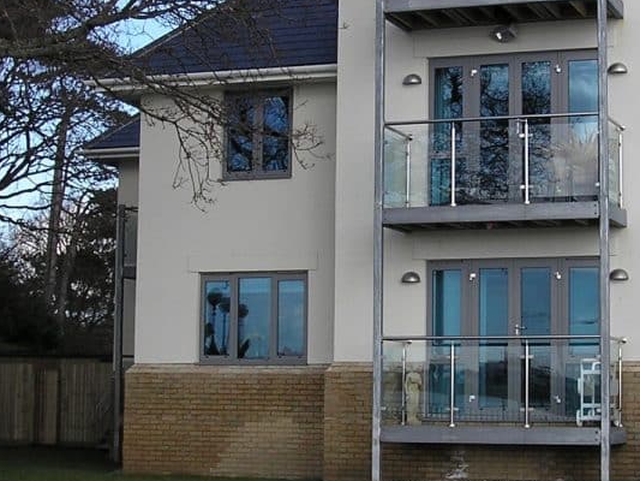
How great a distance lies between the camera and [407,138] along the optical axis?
22095mm

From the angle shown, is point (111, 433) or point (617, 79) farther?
point (111, 433)

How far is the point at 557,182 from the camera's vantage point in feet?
69.8

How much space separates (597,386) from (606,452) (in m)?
0.89

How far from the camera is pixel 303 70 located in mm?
23948

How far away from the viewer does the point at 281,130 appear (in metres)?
24.6

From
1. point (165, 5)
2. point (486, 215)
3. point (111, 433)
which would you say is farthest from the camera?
point (111, 433)

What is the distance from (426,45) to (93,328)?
3157cm

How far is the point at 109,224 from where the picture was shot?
52.4 metres

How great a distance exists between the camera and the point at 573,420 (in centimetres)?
2089

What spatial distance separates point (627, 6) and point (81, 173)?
18295 millimetres

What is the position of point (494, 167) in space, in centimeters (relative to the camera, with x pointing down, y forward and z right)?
(-99, 2158, 238)

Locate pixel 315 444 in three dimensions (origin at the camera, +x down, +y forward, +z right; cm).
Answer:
(301, 2360, -7)

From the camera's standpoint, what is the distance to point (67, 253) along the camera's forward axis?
51.0 metres

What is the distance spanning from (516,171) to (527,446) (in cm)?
375

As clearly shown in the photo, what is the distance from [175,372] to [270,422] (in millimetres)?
1780

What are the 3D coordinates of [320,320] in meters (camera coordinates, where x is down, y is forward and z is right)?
(1.20, 23.93, 0.00)

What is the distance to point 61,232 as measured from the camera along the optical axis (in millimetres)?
42910

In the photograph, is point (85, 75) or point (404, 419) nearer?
point (85, 75)

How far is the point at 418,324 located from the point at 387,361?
771 mm

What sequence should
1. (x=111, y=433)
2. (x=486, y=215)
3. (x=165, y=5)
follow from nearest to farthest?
(x=165, y=5) → (x=486, y=215) → (x=111, y=433)

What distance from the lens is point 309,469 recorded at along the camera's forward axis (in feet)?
77.5
